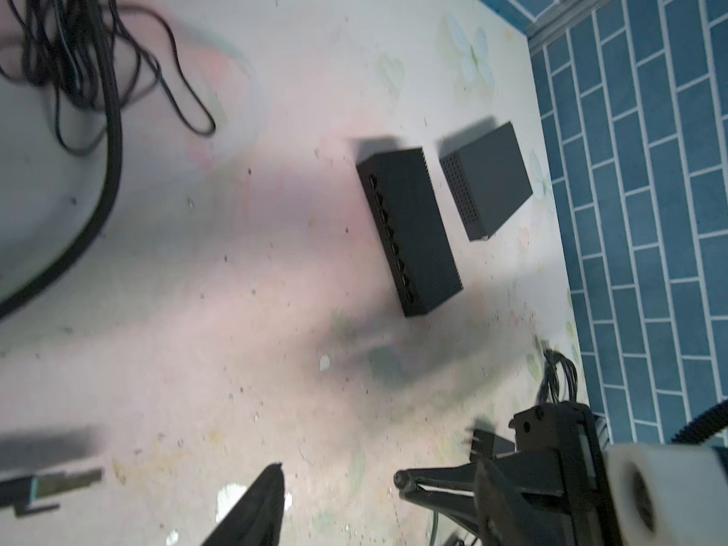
1. Looking at the picture, is the vented black box at [485, 184] to the right or to the left of the fingertips?
Right.
2. Direction in the image for moving the teal-booted Ethernet plug to the vented black box at [485, 184]? Answer up or down.
Up.
3. Could the fingertips reach the network switch only by traveling more than 18 inches in a straight line?
No.
4. fingertips past the vented black box at [485, 184] after moving the gripper 20 inches forward?
Yes.
5. Left or right: which lateral move takes the gripper toward the teal-booted Ethernet plug?
Left.
6. Tell me whether the network switch has to head closer to the camera or farther from the camera to reach the teal-booted Ethernet plug.
Closer.
